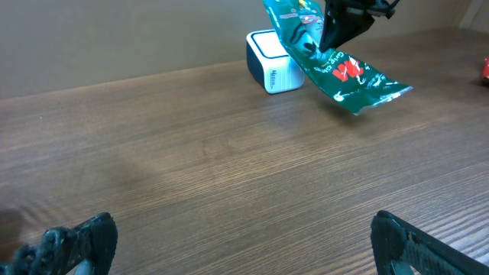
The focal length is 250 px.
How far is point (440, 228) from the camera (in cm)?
25.7
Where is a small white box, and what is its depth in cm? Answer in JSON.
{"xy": [276, 71], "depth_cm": 46.1}
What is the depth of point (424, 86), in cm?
50.2
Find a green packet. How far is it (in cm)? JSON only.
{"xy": [359, 87], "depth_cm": 36.5}
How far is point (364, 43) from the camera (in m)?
0.71
